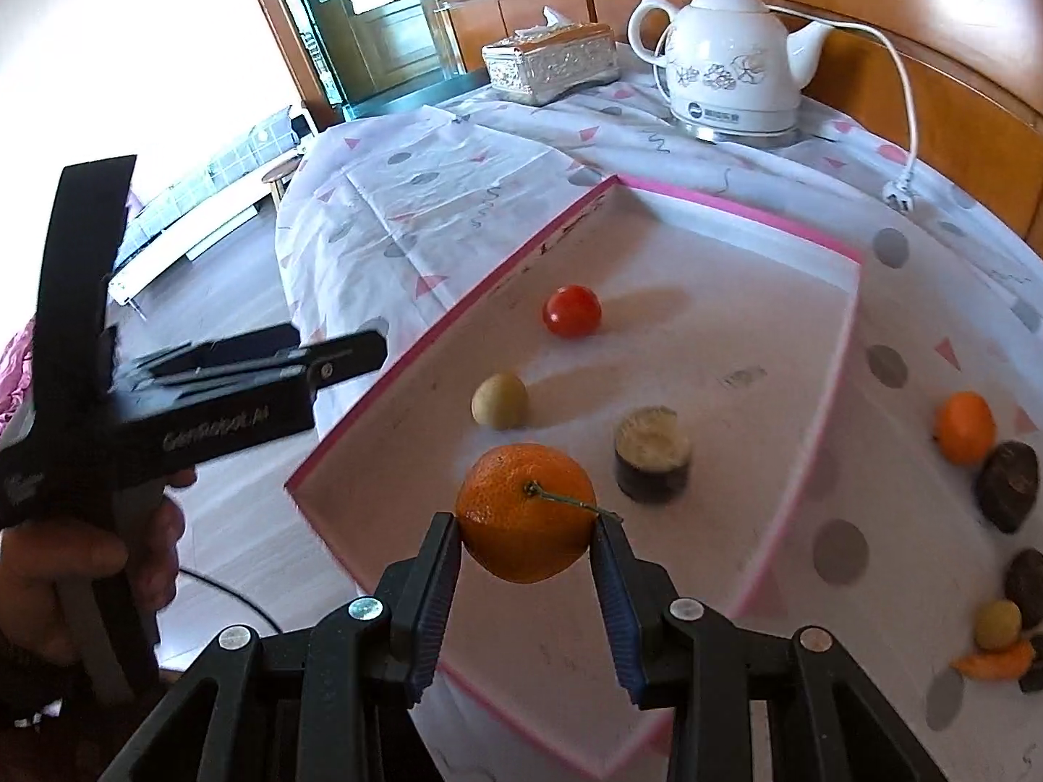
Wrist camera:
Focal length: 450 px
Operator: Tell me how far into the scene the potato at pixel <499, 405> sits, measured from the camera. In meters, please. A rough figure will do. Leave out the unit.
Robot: 0.20
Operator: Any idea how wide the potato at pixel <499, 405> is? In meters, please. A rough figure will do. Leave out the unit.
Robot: 0.03
